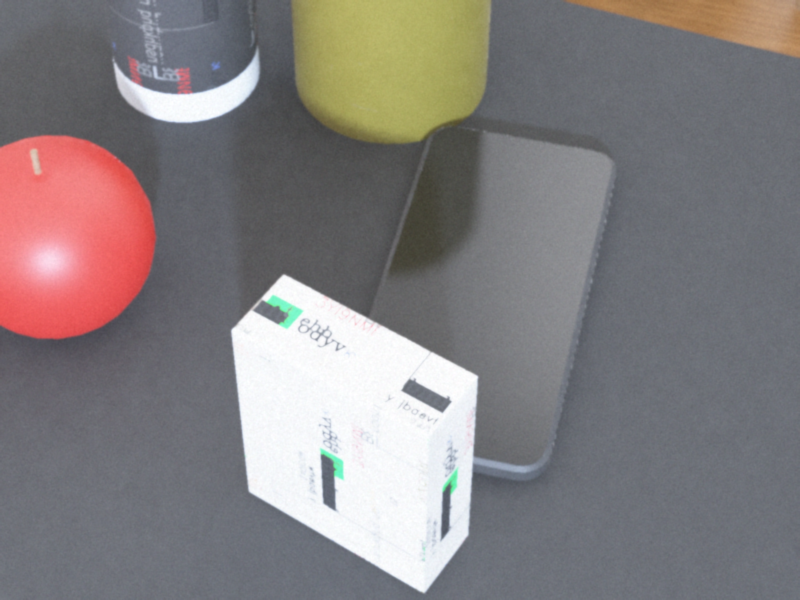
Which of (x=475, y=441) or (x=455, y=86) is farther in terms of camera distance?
(x=455, y=86)

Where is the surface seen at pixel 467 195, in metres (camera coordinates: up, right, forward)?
(0.040, 0.026, 0.703)

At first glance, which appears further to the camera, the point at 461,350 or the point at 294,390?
the point at 461,350

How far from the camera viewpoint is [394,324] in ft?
2.174

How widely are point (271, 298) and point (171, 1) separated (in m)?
0.176

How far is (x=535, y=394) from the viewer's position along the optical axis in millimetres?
643

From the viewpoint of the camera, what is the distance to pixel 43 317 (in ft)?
2.076

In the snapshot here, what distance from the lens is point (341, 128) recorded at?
73.3 centimetres

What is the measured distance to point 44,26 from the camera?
30.55 inches

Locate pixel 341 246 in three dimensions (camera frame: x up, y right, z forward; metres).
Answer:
(0.021, -0.022, 0.697)

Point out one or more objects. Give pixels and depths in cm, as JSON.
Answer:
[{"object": "box", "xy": [356, 430], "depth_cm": 55.3}]

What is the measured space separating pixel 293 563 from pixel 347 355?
0.094 metres

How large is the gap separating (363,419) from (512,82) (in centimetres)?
25.1

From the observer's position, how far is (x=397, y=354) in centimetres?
55.0

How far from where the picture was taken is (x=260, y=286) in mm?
685

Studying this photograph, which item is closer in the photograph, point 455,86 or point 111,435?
point 111,435

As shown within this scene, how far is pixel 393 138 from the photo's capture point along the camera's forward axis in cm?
73.0

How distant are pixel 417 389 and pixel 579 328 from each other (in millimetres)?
137
